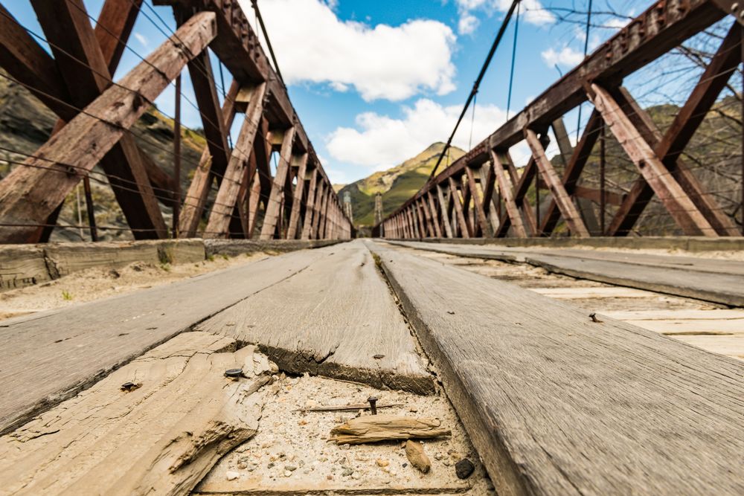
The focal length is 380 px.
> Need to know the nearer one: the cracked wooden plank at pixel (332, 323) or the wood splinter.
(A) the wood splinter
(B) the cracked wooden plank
A
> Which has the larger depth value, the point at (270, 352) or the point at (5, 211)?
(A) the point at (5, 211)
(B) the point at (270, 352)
A
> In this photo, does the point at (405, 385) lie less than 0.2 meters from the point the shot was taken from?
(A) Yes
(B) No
B
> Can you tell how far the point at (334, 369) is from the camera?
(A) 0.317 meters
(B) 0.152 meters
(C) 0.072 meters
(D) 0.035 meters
A
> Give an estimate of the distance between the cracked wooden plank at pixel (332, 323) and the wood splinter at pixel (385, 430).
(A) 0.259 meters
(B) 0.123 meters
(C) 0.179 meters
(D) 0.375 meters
B
